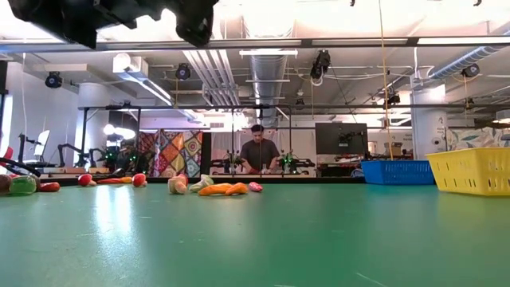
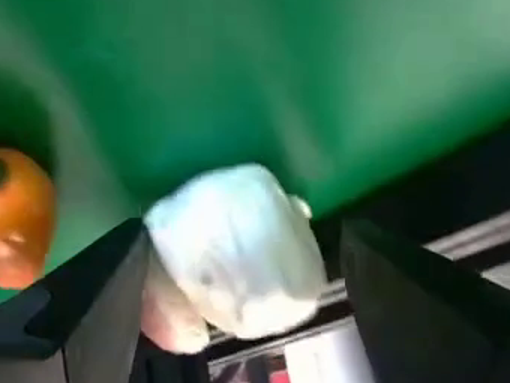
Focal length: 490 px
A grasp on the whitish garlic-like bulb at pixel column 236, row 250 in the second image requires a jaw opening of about 3.0 centimeters.
